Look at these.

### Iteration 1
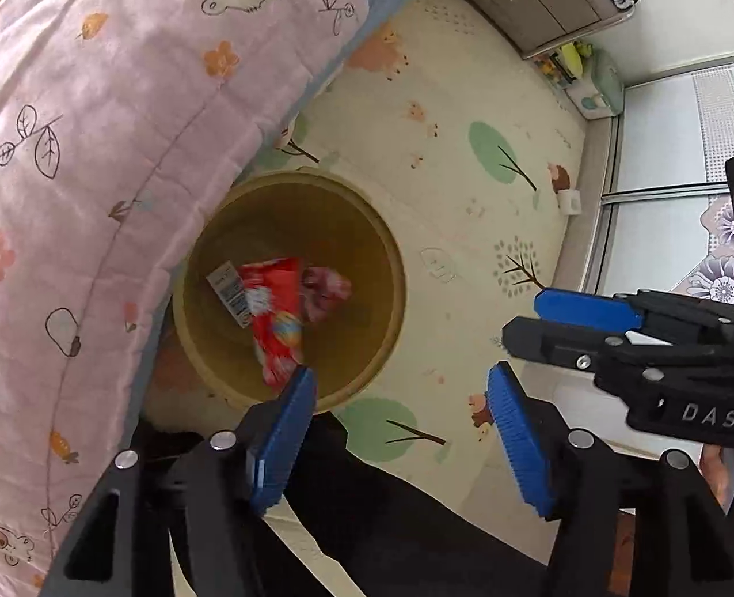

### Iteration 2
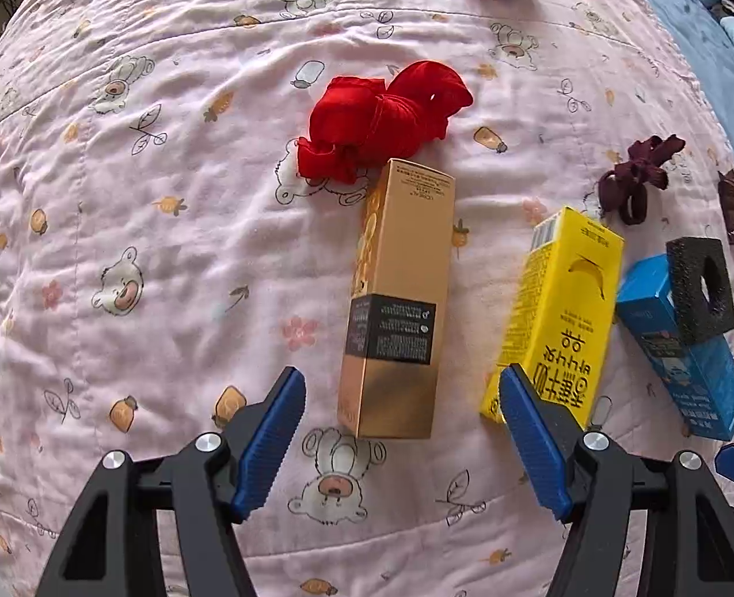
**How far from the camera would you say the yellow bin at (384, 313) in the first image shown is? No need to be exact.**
471 mm

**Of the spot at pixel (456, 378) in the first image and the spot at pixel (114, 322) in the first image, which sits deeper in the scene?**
the spot at pixel (456, 378) in the first image

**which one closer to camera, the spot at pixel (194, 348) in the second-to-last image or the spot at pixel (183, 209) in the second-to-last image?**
the spot at pixel (183, 209) in the second-to-last image

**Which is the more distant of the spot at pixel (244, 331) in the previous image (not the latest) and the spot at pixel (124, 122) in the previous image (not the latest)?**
the spot at pixel (244, 331) in the previous image (not the latest)

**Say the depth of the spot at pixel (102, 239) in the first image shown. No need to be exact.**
110 mm

